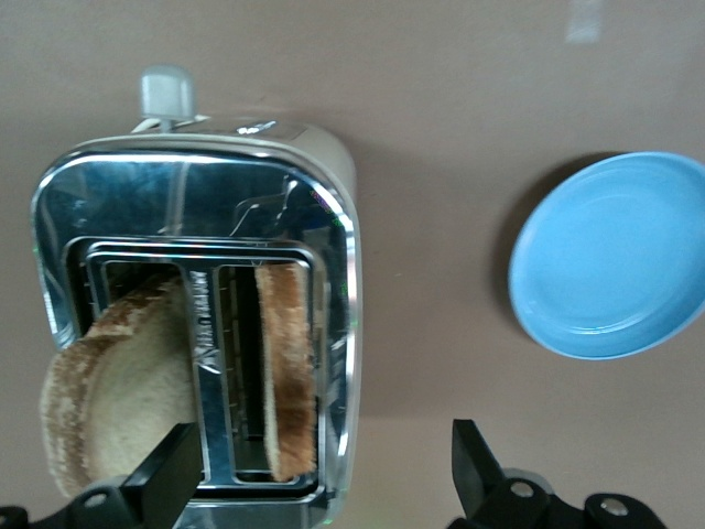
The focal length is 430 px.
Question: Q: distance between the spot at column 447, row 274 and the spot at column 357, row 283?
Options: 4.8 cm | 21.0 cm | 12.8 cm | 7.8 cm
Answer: 21.0 cm

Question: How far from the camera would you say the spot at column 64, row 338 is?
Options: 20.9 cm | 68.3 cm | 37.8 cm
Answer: 20.9 cm

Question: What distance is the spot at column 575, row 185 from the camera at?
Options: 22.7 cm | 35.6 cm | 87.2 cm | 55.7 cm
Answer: 35.6 cm

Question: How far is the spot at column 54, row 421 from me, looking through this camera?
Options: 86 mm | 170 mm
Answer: 170 mm

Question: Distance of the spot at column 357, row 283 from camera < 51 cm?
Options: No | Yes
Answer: Yes

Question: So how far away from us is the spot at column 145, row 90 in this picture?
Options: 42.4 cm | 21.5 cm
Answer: 21.5 cm

